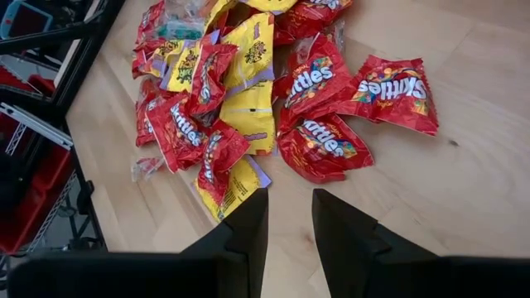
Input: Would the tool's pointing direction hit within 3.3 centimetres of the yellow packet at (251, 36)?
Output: no
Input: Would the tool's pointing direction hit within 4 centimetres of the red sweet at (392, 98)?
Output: no
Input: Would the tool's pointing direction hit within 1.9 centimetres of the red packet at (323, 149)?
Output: no
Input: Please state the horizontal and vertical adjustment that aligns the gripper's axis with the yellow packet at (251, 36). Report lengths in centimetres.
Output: left 2.6 centimetres and up 6.8 centimetres
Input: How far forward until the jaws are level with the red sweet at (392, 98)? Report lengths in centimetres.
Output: 9.6 centimetres
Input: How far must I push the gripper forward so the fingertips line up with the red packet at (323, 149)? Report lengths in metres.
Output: 0.106 metres
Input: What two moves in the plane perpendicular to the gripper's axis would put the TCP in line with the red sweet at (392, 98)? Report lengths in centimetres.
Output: right 7.9 centimetres and up 2.4 centimetres
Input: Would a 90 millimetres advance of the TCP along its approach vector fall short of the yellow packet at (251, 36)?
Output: yes
